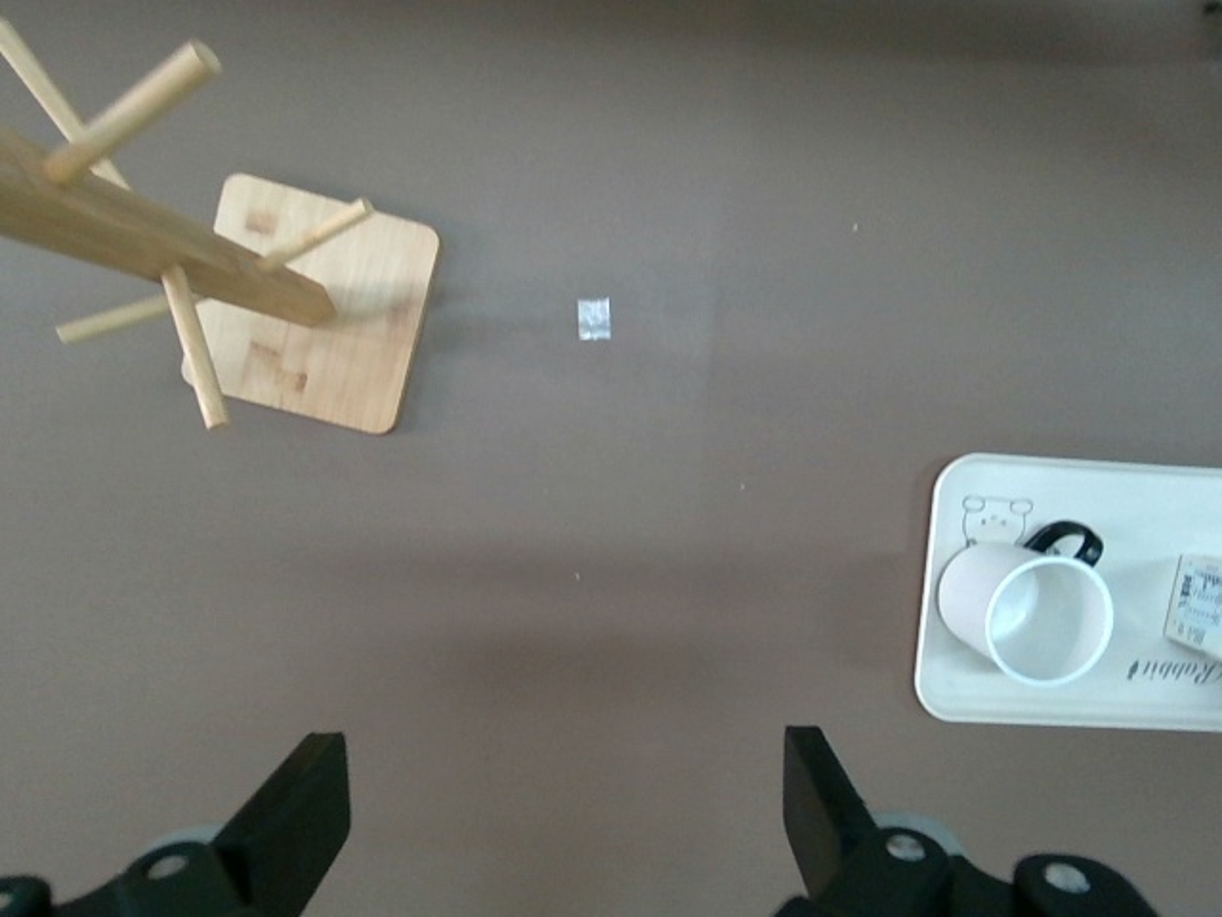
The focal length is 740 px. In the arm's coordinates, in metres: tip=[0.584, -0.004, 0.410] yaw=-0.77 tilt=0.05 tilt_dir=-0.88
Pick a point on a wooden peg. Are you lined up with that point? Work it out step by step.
Wooden peg: pixel (193, 65)
Spot straight below the gripper: (579, 498)
Offset right in the picture ~ -0.114 m
Offset up in the picture ~ 0.182 m
Picture right, in the arm's axes = (cos(yaw), sin(yaw)) = (cos(-0.77), sin(-0.77)) = (0.718, -0.696)
Picture up, in the arm's axes = (-sin(yaw), cos(yaw)) = (0.696, 0.718)
Move = offset right * picture right + offset up * picture up = -0.114 * (0.718, -0.696) + 0.182 * (0.696, 0.718) = (0.045, 0.210) m
New position = tip + move = (0.584, -0.004) + (0.045, 0.210) = (0.629, 0.206) m
Distance to move = sqrt(0.045**2 + 0.210**2) = 0.215 m
Lined up (within 0.02 m)? 0.215 >= 0.02, so no
